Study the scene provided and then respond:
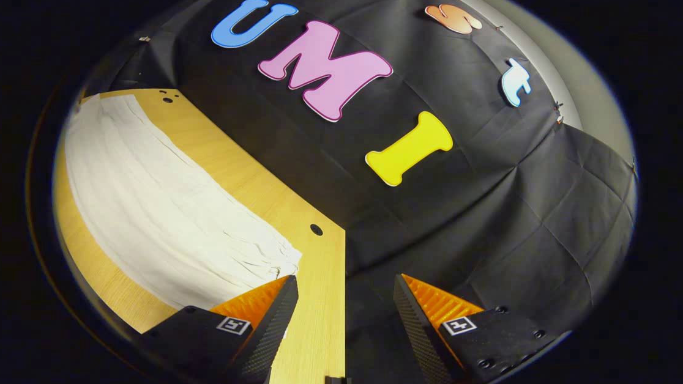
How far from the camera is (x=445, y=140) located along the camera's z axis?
22.57 inches

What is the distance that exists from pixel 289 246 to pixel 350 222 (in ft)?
1.260

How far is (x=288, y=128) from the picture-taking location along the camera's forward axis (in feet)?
1.944

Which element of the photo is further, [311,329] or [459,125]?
[459,125]

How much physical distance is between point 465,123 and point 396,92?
27.6cm

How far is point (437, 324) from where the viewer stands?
0.224 ft

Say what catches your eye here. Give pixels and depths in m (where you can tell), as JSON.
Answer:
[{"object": "trousers", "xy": [160, 212]}, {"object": "black wall", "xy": [491, 224], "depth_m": 0.612}]

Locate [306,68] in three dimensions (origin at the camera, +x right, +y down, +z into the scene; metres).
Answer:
(-0.106, -0.424, 0.474)

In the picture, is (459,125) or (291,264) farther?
(459,125)

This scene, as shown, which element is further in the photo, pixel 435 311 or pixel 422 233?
pixel 422 233

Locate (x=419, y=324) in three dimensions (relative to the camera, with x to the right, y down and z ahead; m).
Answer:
(0.040, 0.078, 0.073)

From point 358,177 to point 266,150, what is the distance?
34.6cm

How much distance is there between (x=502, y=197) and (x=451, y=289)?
47.7cm

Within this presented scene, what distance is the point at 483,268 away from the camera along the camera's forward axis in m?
0.530

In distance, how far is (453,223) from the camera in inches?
28.14

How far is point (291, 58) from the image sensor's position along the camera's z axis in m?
0.454

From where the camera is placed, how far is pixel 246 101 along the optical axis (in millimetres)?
539

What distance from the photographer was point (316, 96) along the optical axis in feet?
1.722
